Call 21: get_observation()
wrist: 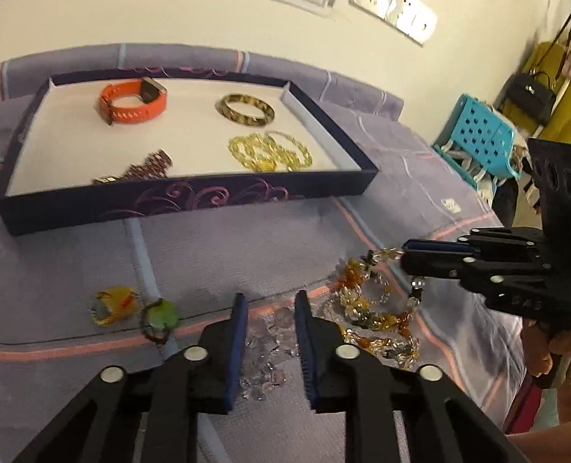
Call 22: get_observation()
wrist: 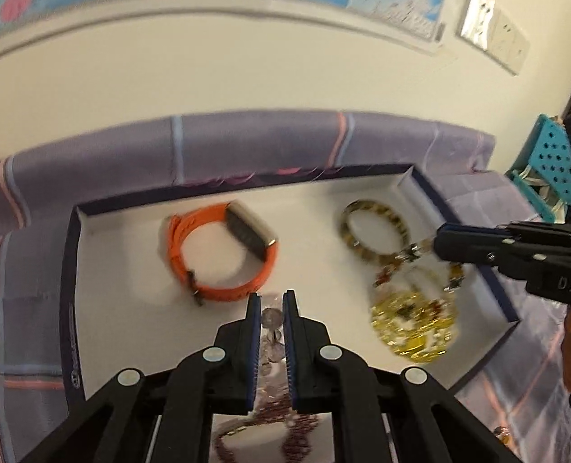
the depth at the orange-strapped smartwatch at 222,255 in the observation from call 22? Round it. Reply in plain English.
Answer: Somewhere near 18 cm.
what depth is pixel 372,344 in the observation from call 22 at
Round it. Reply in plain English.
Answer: Somewhere near 16 cm.
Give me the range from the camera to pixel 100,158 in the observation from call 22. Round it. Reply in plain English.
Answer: Maybe 19 cm.
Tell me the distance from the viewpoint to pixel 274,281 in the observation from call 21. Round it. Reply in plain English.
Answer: I'd estimate 16 cm.
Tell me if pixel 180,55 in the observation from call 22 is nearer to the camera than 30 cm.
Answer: yep
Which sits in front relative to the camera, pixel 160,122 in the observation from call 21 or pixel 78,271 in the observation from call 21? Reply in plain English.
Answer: pixel 78,271 in the observation from call 21
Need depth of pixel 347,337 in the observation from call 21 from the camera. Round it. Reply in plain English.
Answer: Depth: 15 cm.
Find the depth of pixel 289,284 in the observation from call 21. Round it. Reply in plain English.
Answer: Pixel 289,284 in the observation from call 21 sits about 16 cm away.
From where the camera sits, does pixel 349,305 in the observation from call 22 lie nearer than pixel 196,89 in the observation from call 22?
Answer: yep
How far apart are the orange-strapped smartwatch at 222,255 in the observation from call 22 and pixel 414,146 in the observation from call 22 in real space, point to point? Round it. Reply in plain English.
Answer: Somewhere around 29 cm.
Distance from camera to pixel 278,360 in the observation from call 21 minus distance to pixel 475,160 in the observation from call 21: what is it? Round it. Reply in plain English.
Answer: Close to -60 cm.
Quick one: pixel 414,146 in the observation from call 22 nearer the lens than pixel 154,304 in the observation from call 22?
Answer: nope
